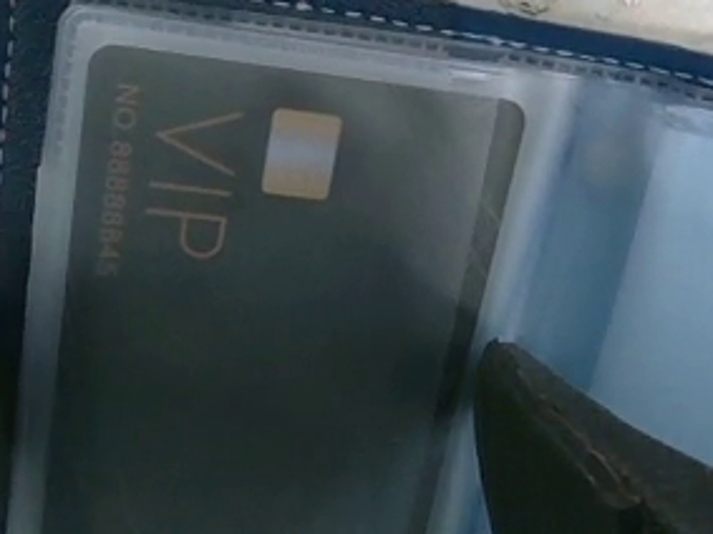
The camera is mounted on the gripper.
Operator: the depth at the black plastic credit card at (260, 376)? [centimetres] Leave out the unit.
Robot: 14.6
Operator: Find the depth of the small navy-blue folding card holder at (13, 99). [centimetres] Leave out the unit.
Robot: 13.8
Operator: Range to point (341, 36)? [centimetres] Leave out the unit.
Robot: 13.4
Operator: Check whether the distance from the camera to point (61, 243) exceeds 7 cm. Answer yes or no.
Robot: yes
Operator: What's the camera's distance to point (71, 285)? [centimetres] Leave out the unit.
Robot: 14.0
Operator: depth from camera for point (112, 530)
[centimetres] Leave out the unit.
Robot: 15.2
Operator: Camera-to-point (467, 363) range? [centimetres] Leave out the unit.
Robot: 14.8
